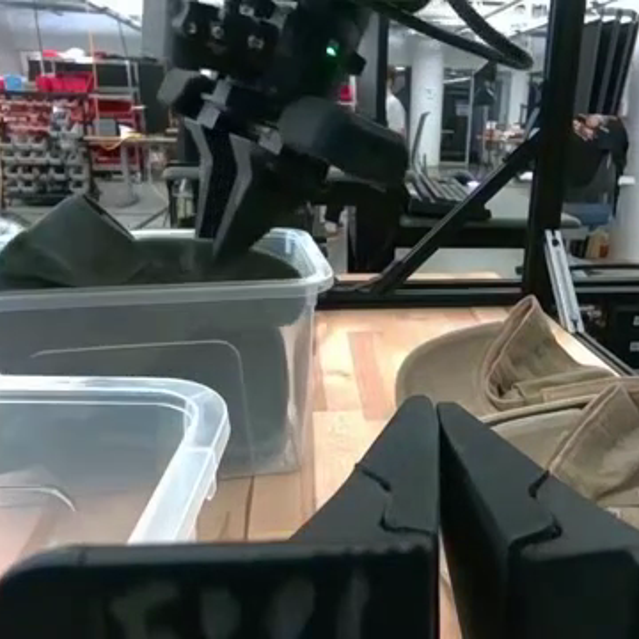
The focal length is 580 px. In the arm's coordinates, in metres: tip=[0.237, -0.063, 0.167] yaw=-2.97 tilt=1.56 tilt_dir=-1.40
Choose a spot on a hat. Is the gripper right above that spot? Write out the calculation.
Hat: at (64, 249)
Where the gripper would land: below the image
Offset right in the image ≈ -0.216 m
Offset up in the image ≈ 0.263 m
Image right, in the arm's axes = (cos(yaw), sin(yaw)) = (cos(-2.97), sin(-2.97)) = (-0.985, -0.171)
Image up, in the arm's axes = (-sin(yaw), cos(yaw)) = (0.171, -0.985)
Move = offset right × image right + offset up × image up = -0.216 × (-0.985, -0.171) + 0.263 × (0.171, -0.985) = (0.258, -0.222) m
Goal = tip + move = (0.237, -0.063) + (0.258, -0.222) = (0.495, -0.285) m
Length of the move = √(0.258² + (-0.222)²) = 0.340 m
Lined up (within 0.02 m)? 0.340 ≥ 0.02, so no
